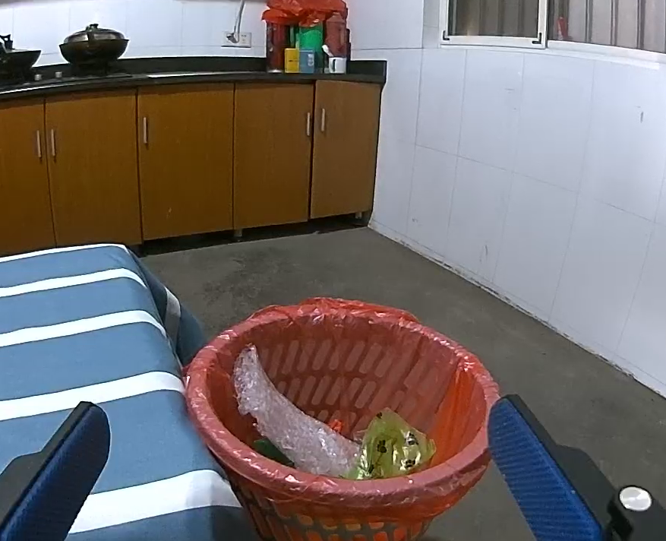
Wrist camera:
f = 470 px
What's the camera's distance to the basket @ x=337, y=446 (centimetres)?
The basket @ x=337, y=446 sits about 45.6cm away.

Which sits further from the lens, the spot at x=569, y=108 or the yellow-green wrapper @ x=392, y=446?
I think the spot at x=569, y=108.

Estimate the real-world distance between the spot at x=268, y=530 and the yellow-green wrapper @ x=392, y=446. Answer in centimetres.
~16.8cm

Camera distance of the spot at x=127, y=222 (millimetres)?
About 1817mm from the camera.

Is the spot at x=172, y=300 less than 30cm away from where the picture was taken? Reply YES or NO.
NO

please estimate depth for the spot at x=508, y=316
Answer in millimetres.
It's 1636mm away.

